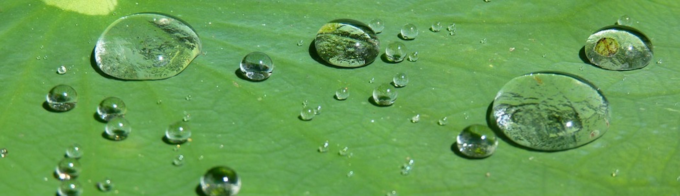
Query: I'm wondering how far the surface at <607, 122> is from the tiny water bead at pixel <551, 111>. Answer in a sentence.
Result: A string stretched from the tiny water bead at pixel <551, 111> to the surface at <607, 122> would measure 0.006 m.
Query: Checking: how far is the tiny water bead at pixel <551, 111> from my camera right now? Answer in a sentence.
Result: The depth of the tiny water bead at pixel <551, 111> is 0.103 m.
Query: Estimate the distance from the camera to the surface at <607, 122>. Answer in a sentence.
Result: From the viewpoint of this photo, the surface at <607, 122> is 0.104 m away.
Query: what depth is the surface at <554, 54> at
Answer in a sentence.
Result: Along the camera's viewing axis, the surface at <554, 54> is 0.115 m out.
